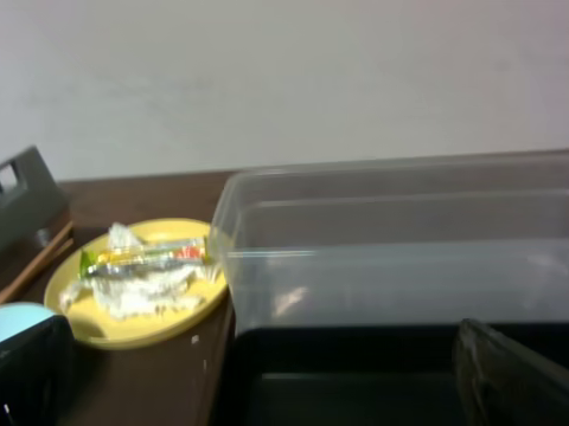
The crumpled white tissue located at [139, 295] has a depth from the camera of thirty-five centimetres.
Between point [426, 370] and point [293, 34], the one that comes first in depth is point [426, 370].
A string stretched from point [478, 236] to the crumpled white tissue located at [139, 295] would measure thirty-three centimetres.
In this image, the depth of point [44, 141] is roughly sixty centimetres.
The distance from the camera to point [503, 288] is twenty-six centimetres.
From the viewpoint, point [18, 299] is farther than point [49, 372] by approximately twenty-nine centimetres.
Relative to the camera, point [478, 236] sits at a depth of thirty-eight centimetres.
